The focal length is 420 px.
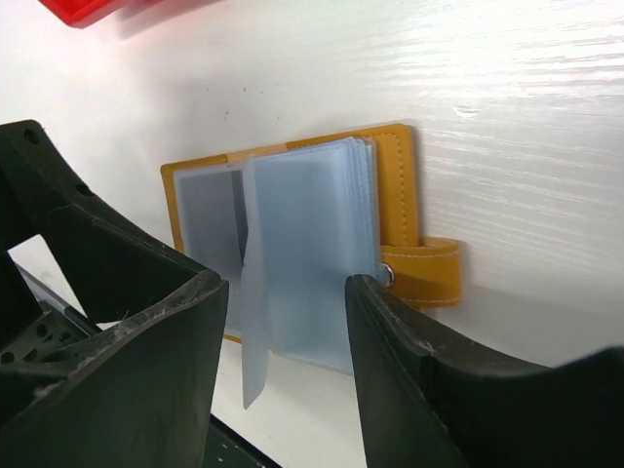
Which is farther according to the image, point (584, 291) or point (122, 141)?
point (122, 141)

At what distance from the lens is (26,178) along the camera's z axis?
0.174m

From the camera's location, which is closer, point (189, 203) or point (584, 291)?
point (584, 291)

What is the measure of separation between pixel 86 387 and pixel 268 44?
0.177m

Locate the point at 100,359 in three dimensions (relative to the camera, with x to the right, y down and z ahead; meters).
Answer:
(-0.035, 0.021, 0.068)

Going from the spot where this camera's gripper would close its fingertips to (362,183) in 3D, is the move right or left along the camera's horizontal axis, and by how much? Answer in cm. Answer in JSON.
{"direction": "right", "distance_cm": 2.9}

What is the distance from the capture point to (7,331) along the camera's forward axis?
175mm

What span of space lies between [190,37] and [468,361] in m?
0.219

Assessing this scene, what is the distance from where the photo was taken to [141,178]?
0.283 metres

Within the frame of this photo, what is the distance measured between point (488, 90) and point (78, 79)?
30.7 centimetres

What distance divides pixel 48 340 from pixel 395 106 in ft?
0.601

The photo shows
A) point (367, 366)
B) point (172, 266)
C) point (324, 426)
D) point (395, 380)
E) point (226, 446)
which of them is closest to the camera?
point (395, 380)

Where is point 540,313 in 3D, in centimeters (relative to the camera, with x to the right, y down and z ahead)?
(7.5, 2.6, 14.1)

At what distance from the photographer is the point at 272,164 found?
19.1 centimetres

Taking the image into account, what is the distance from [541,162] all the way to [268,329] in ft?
0.465

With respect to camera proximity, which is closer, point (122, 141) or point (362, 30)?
point (362, 30)

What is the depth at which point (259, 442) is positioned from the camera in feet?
0.838

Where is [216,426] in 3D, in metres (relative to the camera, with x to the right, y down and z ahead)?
(-0.065, 0.132, 0.284)

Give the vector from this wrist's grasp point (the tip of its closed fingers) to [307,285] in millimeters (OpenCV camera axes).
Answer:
(8, 5, 40)

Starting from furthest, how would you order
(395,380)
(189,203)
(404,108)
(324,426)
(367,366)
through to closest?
1. (189,203)
2. (324,426)
3. (404,108)
4. (367,366)
5. (395,380)

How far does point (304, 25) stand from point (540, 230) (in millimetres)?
122

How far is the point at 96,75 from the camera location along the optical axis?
0.973 ft

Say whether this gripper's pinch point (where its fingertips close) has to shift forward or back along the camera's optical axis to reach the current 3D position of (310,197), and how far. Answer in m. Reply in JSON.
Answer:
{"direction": "forward", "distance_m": 0.033}

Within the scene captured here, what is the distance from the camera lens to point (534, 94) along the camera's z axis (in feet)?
0.427

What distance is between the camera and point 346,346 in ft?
0.601

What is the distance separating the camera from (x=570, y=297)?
0.134m

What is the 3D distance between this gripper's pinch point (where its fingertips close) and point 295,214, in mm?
46
